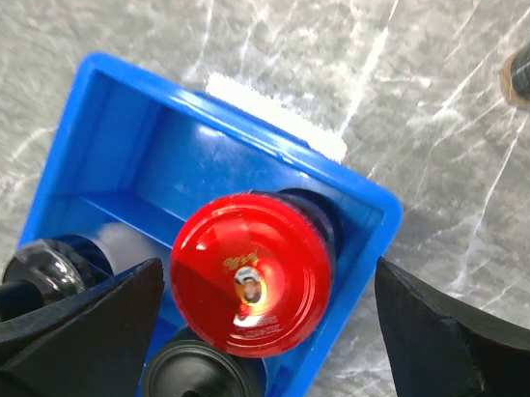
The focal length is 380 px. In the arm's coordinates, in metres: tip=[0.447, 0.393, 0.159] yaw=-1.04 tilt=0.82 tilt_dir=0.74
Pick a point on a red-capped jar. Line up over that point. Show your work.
Red-capped jar: pixel (251, 264)
Spot straight below the gripper: (265, 268)
Error right in the image ≈ -0.005 m
Error up in the image ≈ 0.002 m
Image right, in the arm's axes = (cos(yaw), sin(yaw)) = (cos(-1.04), sin(-1.04)) = (0.506, -0.862)
Image up, in the arm's axes = (-sin(yaw), cos(yaw)) = (0.862, 0.506)
Move = error right * image right + error up * image up = -0.005 * (0.506, -0.862) + 0.002 * (0.862, 0.506) = (-0.001, 0.005) m
Target = tip + move = (0.447, 0.393) + (-0.001, 0.005) = (0.446, 0.398) m
Length of the move = sqrt((-0.001)^2 + 0.005^2) = 0.005 m
Lined up before moving (within 0.02 m)? 0.005 < 0.02, so yes
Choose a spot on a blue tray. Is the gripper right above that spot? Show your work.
Blue tray: pixel (147, 150)
Spot straight below the gripper: (265, 268)
Error right in the image ≈ -0.131 m
Error up in the image ≈ 0.062 m
Image right, in the arm's axes = (cos(yaw), sin(yaw)) = (cos(-1.04), sin(-1.04)) = (0.506, -0.862)
Image up, in the arm's axes = (-sin(yaw), cos(yaw)) = (0.862, 0.506)
Move = error right * image right + error up * image up = -0.131 * (0.506, -0.862) + 0.062 * (0.862, 0.506) = (-0.013, 0.144) m
Target = tip + move = (0.447, 0.393) + (-0.013, 0.144) = (0.434, 0.537) m
Length of the move = sqrt((-0.013)^2 + 0.144^2) = 0.145 m
Lined up (within 0.02 m)? 0.145 >= 0.02, so no
